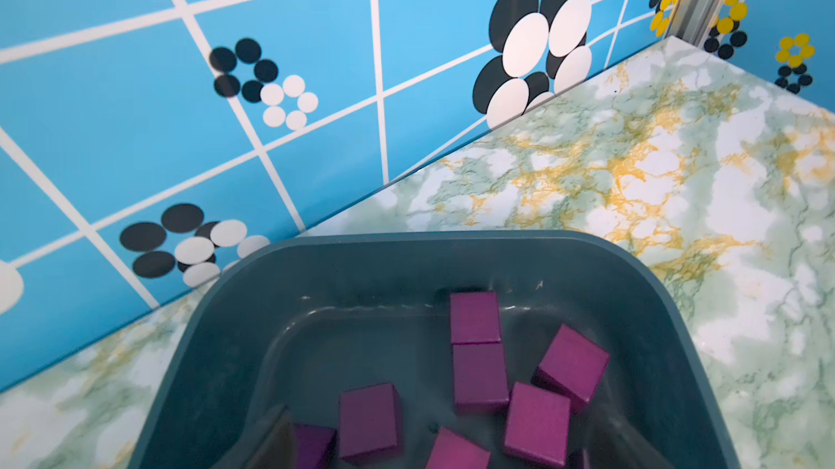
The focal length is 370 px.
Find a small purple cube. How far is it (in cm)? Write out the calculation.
Pixel: (571, 369)
Endpoints: (558, 392), (589, 340)
Size in pixels = √((589 - 558)² + (392 - 340)²) = 61 px
Physical size ≈ 3.2 cm
Distance from the camera = focal length × physical size / size in pixels = 370 × 3.2 / 61 = 19.4 cm
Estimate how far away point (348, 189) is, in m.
0.33
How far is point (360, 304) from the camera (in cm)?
25.2
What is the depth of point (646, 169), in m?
0.32
